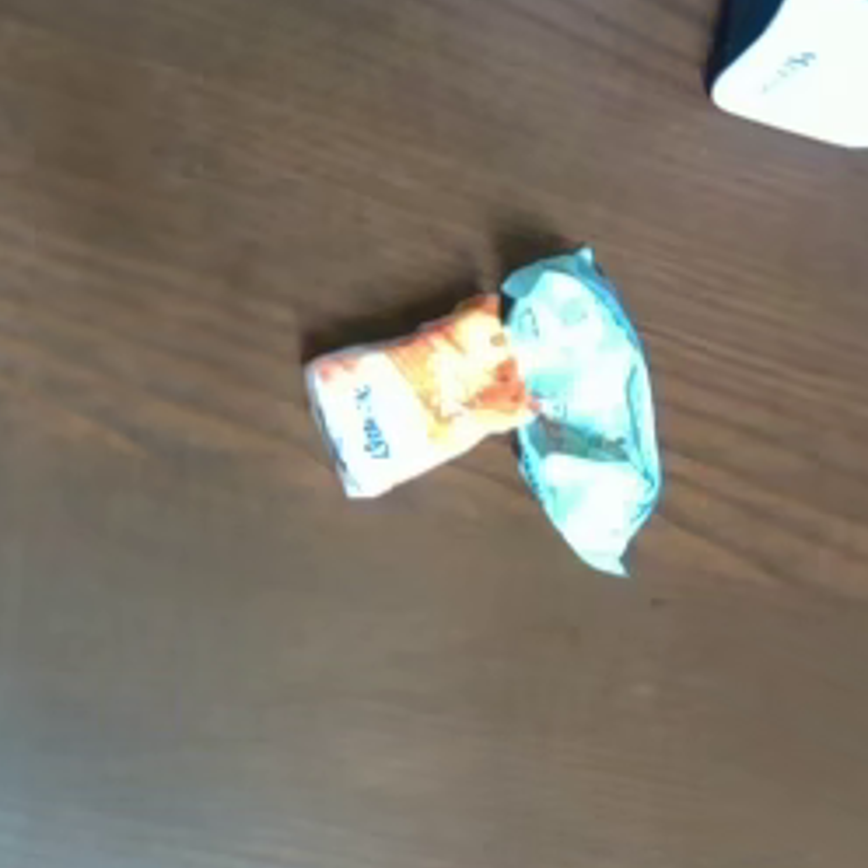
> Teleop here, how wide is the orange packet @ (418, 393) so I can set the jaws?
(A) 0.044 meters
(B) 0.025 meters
A
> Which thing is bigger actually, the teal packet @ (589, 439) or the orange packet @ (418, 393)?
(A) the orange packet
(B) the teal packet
B
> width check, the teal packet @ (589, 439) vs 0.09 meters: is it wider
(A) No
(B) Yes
A
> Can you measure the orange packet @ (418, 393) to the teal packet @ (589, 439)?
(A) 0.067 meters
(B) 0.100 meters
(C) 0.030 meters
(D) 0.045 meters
A
